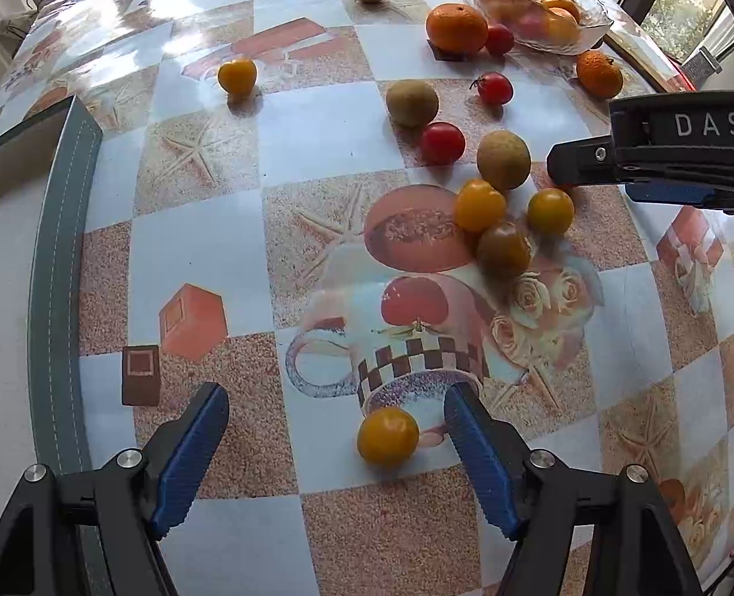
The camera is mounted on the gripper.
camera to the point at (159, 296) distance pls
Roughly is fine. Answer in a sentence. Answer: The point at (159, 296) is at a depth of 0.13 m.
camera to the point at (404, 82) distance pls
Roughly is fine. Answer in a sentence. Answer: The point at (404, 82) is at a depth of 0.15 m.
camera to the tablecloth at (240, 257) distance pls
Roughly is fine. Answer in a sentence. Answer: The tablecloth at (240, 257) is at a depth of 0.14 m.
camera to the yellow tomato at (386, 436) distance pls
Roughly is fine. Answer in a sentence. Answer: The yellow tomato at (386, 436) is at a depth of 0.11 m.
camera to the point at (359, 271) distance pls
Roughly is fine. Answer in a sentence. Answer: The point at (359, 271) is at a depth of 0.14 m.
